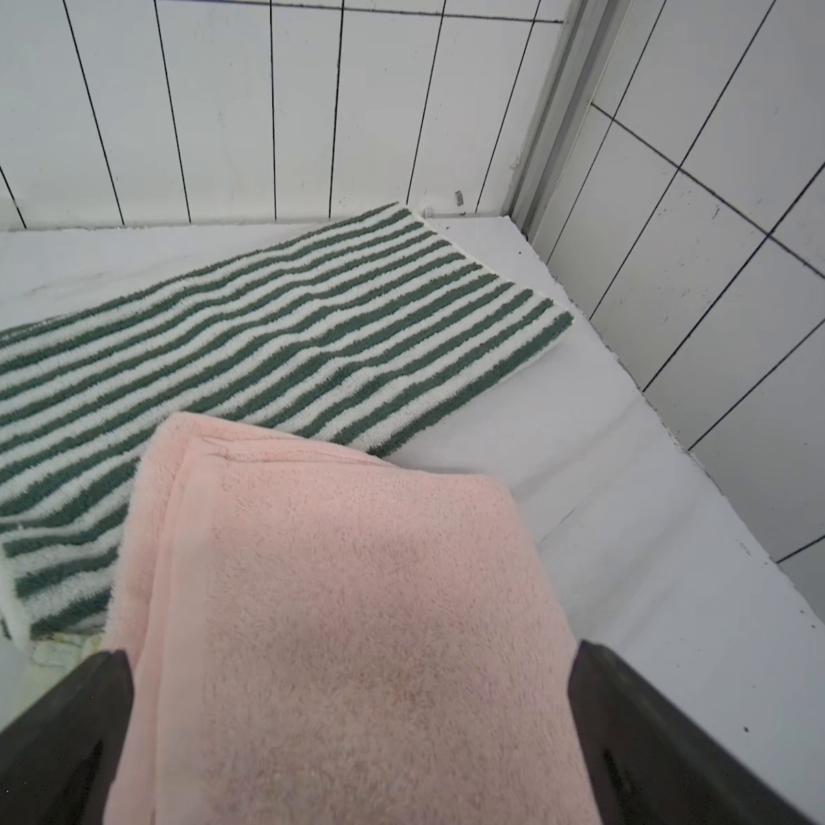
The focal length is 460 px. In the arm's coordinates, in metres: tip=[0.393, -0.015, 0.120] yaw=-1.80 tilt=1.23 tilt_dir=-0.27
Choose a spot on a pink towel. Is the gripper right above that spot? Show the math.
Pink towel: at (340, 631)
Spot straight below the gripper: (333, 750)
Error right in the image ≈ 0.002 m
Error up in the image ≈ 0.034 m
Image right, in the arm's axes = (cos(yaw), sin(yaw)) = (cos(-1.80), sin(-1.80)) = (-0.227, -0.974)
Image up, in the arm's axes = (-sin(yaw), cos(yaw)) = (0.974, -0.227)
Move = error right × image right + error up × image up = 0.002 × (-0.227, -0.974) + 0.034 × (0.974, -0.227) = (0.033, -0.010) m
Target = tip + move = (0.393, -0.015) + (0.033, -0.010) = (0.426, -0.025) m
Length of the move = √(0.033² + (-0.010)²) = 0.034 m
Lined up (within 0.02 m)? 0.034 ≥ 0.02, so no
